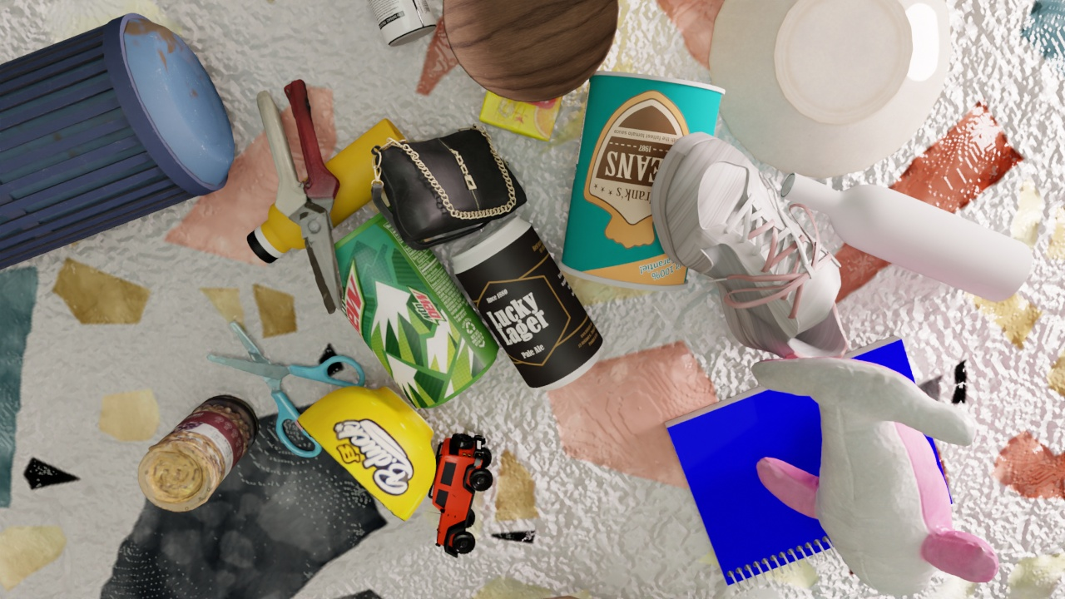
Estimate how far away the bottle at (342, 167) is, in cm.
59.3
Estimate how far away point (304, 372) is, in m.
0.634
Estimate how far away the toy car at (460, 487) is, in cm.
64.8
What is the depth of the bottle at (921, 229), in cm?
60.4
